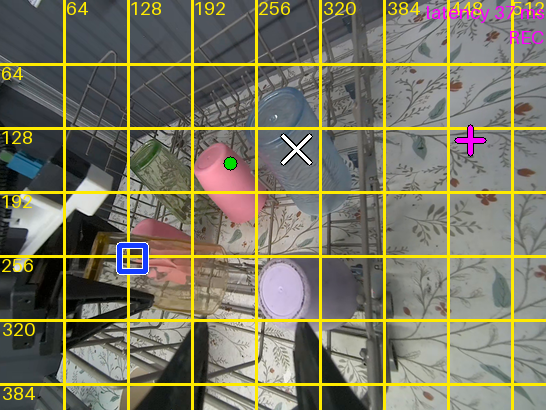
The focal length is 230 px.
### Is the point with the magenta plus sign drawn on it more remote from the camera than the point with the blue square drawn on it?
Yes

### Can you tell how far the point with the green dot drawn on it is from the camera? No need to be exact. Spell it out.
Three hundred eight millimetres

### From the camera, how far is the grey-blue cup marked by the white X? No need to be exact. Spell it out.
Two hundred nineteen millimetres

